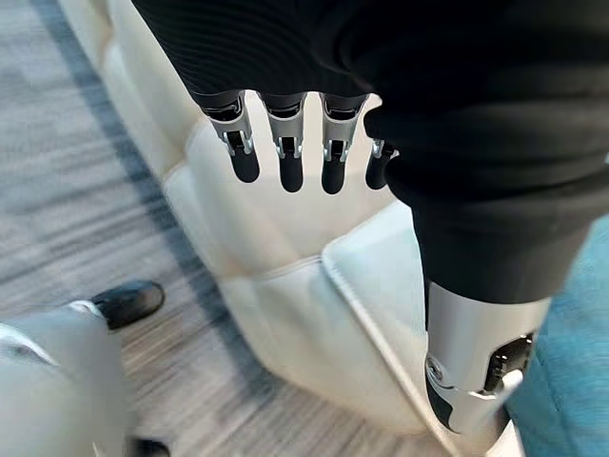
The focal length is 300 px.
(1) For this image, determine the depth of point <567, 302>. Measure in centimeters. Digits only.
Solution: 16.8
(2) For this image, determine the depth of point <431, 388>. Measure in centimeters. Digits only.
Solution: 8.1
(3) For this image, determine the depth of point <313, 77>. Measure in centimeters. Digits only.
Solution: 7.9
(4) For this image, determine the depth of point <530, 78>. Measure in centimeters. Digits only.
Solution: 3.9
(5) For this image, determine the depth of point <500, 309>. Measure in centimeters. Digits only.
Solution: 5.7
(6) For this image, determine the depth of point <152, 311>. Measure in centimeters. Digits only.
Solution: 54.4
